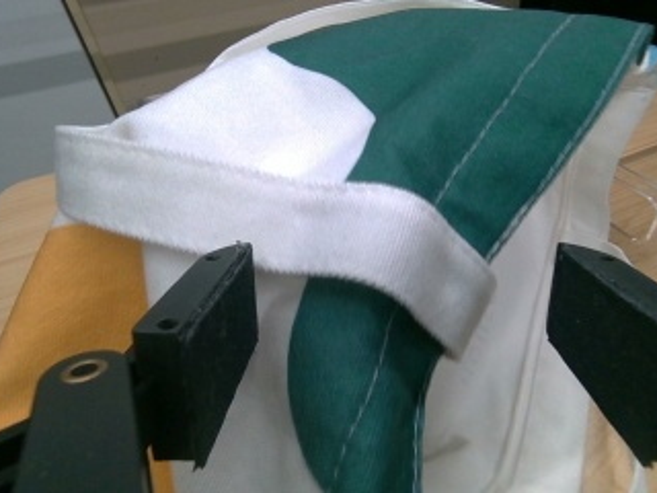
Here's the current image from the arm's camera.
Depth to the spot at pixel x=317, y=270, please.
9.5 centimetres.

Which one is less deep in the scene, the spot at pixel x=538, y=268 or the spot at pixel x=440, y=206?
The spot at pixel x=440, y=206.

What's the distance to the spot at pixel x=296, y=132 from the camera position?
12.9 centimetres.

Where along the depth axis is the spot at pixel x=11, y=64, counting from the camera?
117.5 centimetres.

Give the depth of the spot at pixel x=319, y=274 relative to the camera.
9.6 centimetres.

Camera-to-spot at pixel x=183, y=214 range?
10.8 centimetres.

I want to know how far the spot at pixel x=296, y=132 is from the spot at pixel x=11, y=64.
138.2 centimetres.

dist the spot at pixel x=319, y=274 to the spot at pixel x=440, y=206?
3.5 centimetres.

